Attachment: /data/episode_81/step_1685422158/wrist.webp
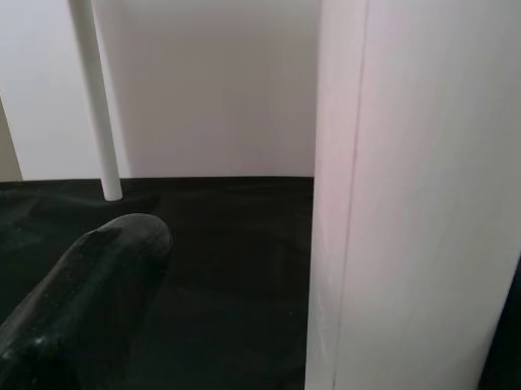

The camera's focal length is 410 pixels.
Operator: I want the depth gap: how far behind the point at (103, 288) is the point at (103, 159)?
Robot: Along the depth axis, the point at (103, 159) lies beyond the point at (103, 288) by 473 mm.
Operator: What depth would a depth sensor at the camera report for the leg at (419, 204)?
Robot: By my estimate, the leg at (419, 204) is 57 mm from the camera.
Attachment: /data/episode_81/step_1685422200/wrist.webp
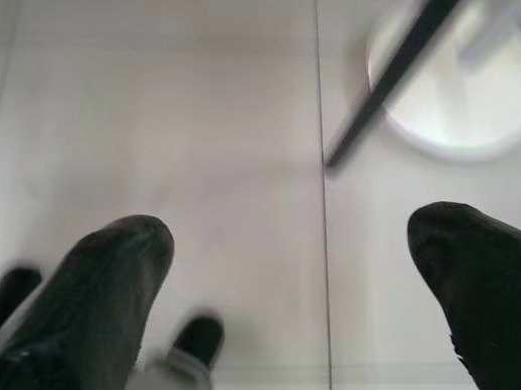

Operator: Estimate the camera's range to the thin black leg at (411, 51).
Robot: The distance from the camera to the thin black leg at (411, 51) comes out to 301 mm.
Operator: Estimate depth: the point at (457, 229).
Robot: The distance from the camera to the point at (457, 229) is 85 mm.
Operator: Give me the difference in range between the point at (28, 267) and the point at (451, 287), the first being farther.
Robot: Relative to the camera, the point at (28, 267) is deeper than the point at (451, 287) by 522 mm.
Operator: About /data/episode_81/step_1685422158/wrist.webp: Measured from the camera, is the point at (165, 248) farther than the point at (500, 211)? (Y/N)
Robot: Y
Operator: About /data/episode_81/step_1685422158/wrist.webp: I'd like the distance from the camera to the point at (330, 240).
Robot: The range from the camera to the point at (330, 240) is 67 mm.
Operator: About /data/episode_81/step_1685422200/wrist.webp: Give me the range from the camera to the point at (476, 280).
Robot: The distance from the camera to the point at (476, 280) comes out to 77 mm.
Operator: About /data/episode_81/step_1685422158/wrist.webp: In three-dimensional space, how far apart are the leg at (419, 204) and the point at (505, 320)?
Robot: Going straight from the leg at (419, 204) to the point at (505, 320) covers 28 mm.
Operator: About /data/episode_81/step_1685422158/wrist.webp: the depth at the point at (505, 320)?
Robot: The depth of the point at (505, 320) is 67 mm.
